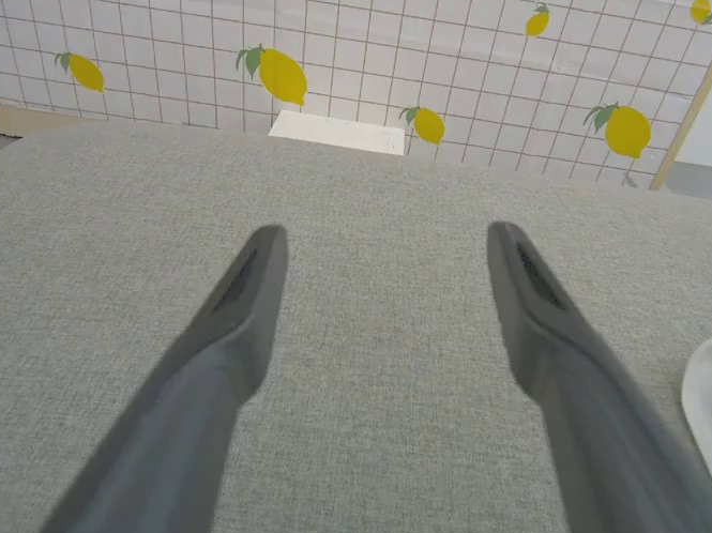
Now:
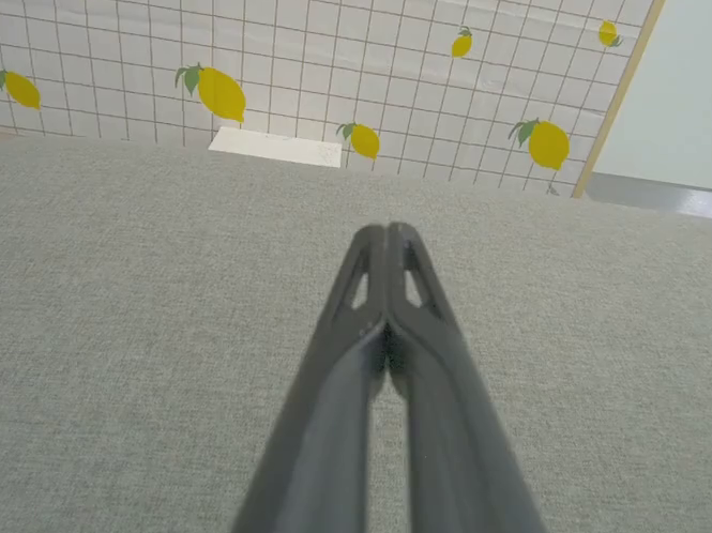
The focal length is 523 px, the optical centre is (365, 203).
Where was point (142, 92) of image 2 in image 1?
[203, 74]
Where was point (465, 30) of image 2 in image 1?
[541, 7]
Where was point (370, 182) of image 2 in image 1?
[458, 175]
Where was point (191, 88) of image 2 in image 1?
[251, 70]
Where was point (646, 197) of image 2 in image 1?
out of view
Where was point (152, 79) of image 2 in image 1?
[213, 61]
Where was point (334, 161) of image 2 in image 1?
[397, 147]
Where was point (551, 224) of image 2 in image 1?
[665, 226]
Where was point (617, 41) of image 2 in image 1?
[710, 18]
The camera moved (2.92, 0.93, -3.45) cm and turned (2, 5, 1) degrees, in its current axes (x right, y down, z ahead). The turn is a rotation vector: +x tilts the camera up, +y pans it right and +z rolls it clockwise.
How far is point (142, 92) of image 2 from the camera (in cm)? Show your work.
Same point in image 1: (203, 74)
Lens distortion: small
Without the rotation = (203, 74) rotated by (-2, -5, -1) degrees = (151, 93)
Shift in x = 151 - 142 = 9 px, too small to triangulate
Estimated depth ~ 89.9 cm
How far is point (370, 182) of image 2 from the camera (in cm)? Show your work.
Same point in image 1: (458, 175)
Lens distortion: small
Without the rotation = (458, 175) rotated by (-2, -5, -1) degrees = (411, 192)
Shift in x = 411 - 370 = 41 px
Pixels from centre = 411 - 365 = 46 px
Depth = (focal length * move right - pixels from centre * move ahead) / shift = (523 * 2.92 - 46 * (-3.45)) / 41 = (1527.16 - (-158.7)) / 41 = 1685.86 / 41 = 41.1 cm
